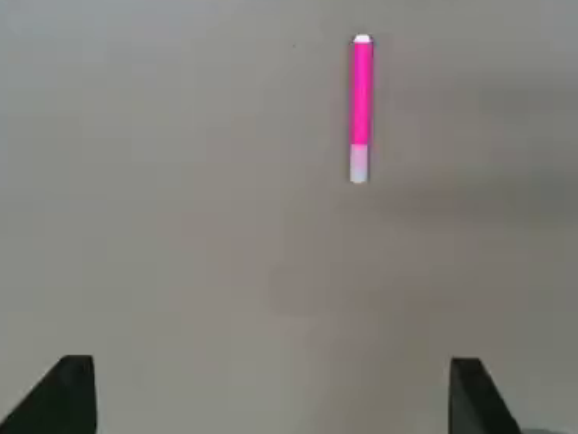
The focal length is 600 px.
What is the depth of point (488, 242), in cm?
57.7
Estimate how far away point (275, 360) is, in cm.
61.8
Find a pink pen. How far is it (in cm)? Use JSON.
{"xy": [361, 42], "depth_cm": 52.8}
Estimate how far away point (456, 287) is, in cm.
58.9
